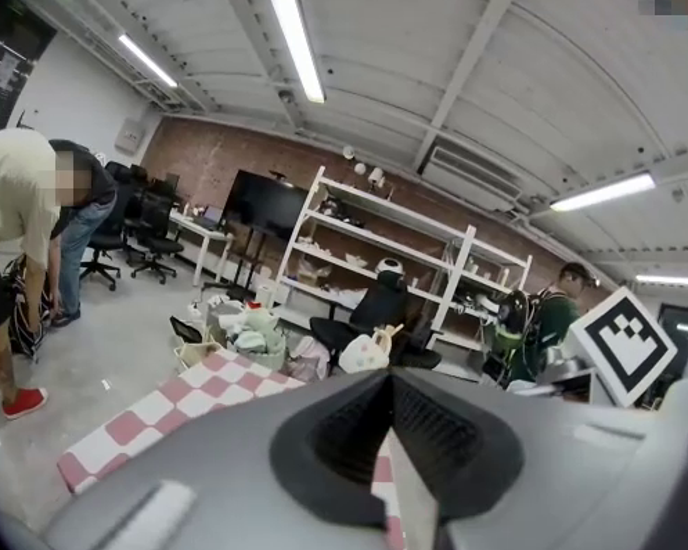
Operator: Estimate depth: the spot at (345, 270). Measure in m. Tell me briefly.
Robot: Somewhere near 2.80 meters.
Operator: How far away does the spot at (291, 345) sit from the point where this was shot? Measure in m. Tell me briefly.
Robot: Depth: 1.73 meters.
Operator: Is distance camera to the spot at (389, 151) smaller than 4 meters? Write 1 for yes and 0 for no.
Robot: 1
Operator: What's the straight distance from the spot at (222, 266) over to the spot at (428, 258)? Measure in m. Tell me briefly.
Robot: About 2.95 meters.
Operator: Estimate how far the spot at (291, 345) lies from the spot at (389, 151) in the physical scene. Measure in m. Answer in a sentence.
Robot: It's about 2.96 meters.
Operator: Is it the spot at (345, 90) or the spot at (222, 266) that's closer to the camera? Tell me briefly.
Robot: The spot at (345, 90), it seems.
